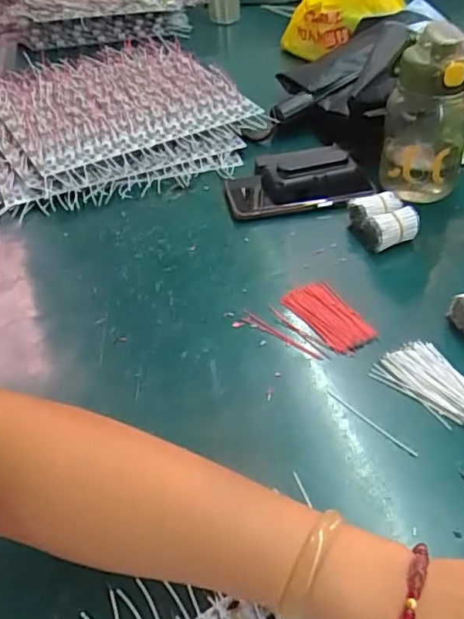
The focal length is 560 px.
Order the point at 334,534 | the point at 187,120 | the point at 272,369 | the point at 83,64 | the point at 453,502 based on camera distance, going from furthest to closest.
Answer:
the point at 83,64, the point at 187,120, the point at 272,369, the point at 453,502, the point at 334,534

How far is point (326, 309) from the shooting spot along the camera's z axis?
49.9 centimetres

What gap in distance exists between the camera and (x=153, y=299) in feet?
1.740

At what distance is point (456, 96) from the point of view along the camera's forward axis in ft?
1.767

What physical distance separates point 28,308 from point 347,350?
0.284 meters

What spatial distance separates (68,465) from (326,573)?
0.140 metres

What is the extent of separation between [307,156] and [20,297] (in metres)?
0.339

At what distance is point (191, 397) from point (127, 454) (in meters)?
0.148

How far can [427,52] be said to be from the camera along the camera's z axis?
0.529 m

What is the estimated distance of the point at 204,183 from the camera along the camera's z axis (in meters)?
0.676

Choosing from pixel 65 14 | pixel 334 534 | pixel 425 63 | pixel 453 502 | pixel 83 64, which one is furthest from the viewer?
pixel 65 14

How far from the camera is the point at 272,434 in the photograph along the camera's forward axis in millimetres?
415

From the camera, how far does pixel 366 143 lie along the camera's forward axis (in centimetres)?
66.2

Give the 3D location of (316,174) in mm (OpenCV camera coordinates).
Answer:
(93, -149, 619)

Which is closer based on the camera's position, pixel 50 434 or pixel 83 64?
pixel 50 434

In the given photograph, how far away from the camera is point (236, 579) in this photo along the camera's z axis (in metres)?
0.288

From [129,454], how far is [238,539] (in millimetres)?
71

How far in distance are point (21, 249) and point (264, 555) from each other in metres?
0.420

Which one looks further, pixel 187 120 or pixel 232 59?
pixel 232 59

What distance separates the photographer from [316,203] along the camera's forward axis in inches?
24.28

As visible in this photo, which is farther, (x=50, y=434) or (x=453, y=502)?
(x=453, y=502)

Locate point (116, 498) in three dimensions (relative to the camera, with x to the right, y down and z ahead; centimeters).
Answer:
(-5.8, 9.6, 29.1)

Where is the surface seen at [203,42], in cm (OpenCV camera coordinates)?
(-5.0, -48.5, 104.3)
